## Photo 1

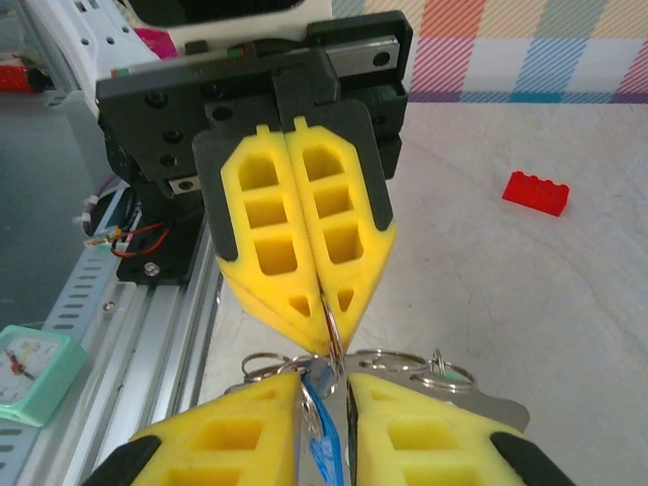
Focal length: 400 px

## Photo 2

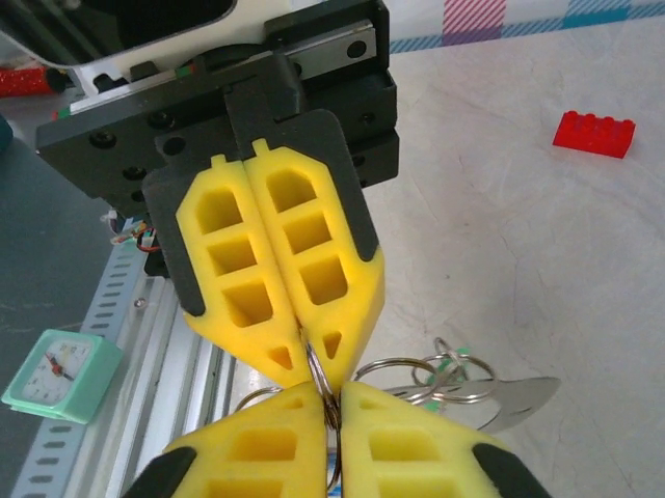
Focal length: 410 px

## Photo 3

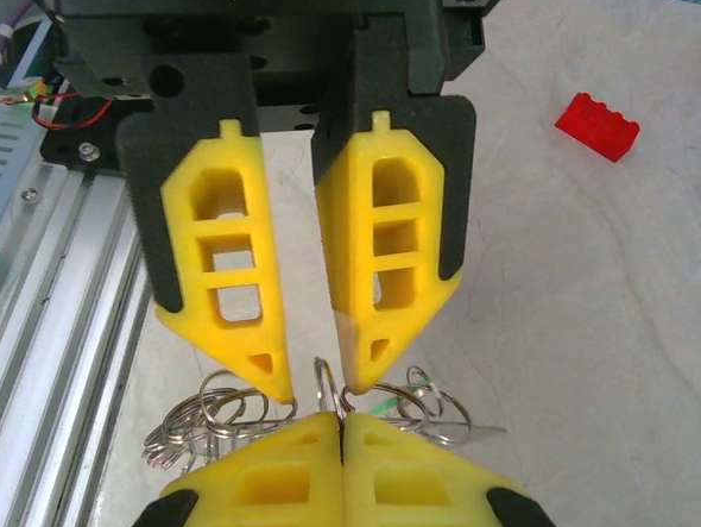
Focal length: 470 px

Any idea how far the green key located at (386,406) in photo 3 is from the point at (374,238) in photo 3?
8.4 in.

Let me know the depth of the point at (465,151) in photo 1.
20.8 in.

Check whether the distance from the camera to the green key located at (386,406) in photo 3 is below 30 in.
Yes.

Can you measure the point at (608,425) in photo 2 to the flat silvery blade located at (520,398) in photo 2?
2.1 in.

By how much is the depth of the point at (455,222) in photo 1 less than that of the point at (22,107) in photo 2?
7.7 in.

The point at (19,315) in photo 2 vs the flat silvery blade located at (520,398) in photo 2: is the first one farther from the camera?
Yes.

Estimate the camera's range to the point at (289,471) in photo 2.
2.3 in.

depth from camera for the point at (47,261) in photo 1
15.6 in.

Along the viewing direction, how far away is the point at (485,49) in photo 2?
21.3 in.

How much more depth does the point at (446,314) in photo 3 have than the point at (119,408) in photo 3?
2.4 in.

